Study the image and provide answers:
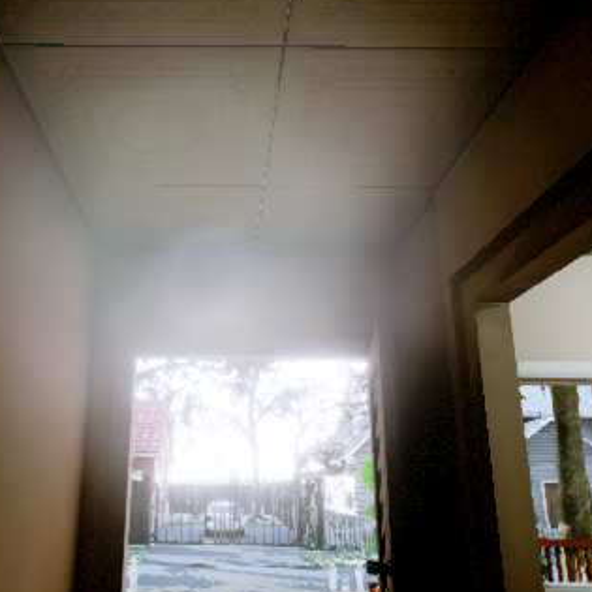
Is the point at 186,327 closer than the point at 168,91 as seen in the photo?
No

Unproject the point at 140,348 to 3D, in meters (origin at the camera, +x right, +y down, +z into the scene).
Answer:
(-0.98, 0.33, 3.63)

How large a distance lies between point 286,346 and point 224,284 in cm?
56

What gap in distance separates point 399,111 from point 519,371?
203 centimetres

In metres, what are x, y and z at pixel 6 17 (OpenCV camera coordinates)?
(-0.96, -0.92, 1.90)

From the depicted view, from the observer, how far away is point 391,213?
3.46 metres

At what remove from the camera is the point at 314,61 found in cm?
222

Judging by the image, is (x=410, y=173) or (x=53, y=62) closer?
(x=53, y=62)

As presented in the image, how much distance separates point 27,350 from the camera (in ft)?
7.64

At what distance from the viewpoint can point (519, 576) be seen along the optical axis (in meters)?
2.42

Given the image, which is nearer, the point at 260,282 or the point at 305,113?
the point at 305,113

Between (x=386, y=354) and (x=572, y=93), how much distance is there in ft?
4.31

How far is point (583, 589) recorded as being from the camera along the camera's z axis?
3.57 m

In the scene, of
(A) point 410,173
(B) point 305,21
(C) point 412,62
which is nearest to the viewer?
(B) point 305,21

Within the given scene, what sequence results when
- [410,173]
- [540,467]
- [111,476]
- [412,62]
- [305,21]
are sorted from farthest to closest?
[540,467] → [111,476] → [410,173] → [412,62] → [305,21]

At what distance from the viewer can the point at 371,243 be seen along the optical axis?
3862 mm

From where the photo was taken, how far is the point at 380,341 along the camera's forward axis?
9.49 feet

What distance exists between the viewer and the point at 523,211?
2.28m

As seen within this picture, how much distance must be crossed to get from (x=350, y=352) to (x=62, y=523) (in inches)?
76.1

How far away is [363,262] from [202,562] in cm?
1763

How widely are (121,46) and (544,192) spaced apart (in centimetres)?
153

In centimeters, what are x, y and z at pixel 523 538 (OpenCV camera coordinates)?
(87, 95, 246)

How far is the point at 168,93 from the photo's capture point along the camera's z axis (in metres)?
2.33
